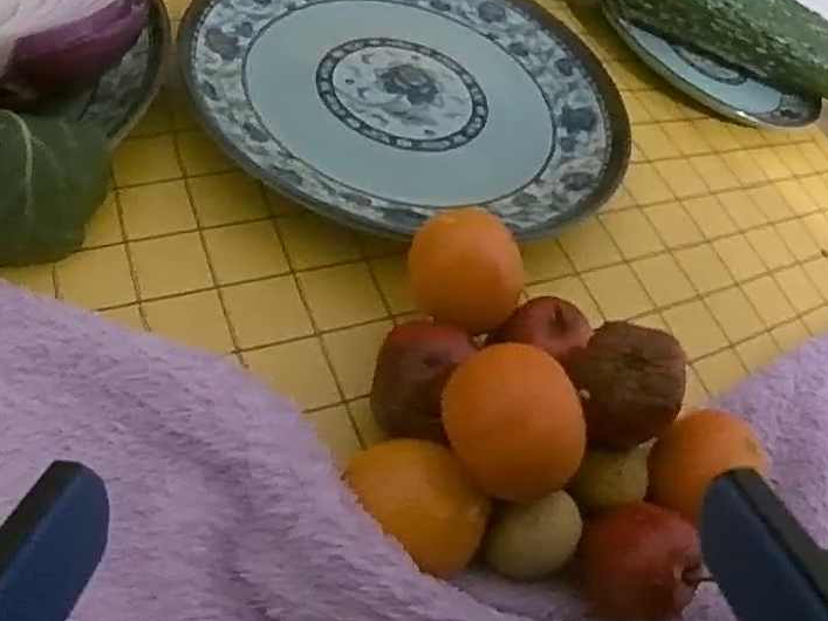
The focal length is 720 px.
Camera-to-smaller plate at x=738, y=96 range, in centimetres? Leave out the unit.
35.0
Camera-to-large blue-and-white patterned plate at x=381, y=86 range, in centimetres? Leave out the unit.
27.6
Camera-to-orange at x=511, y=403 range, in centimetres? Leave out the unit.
14.4
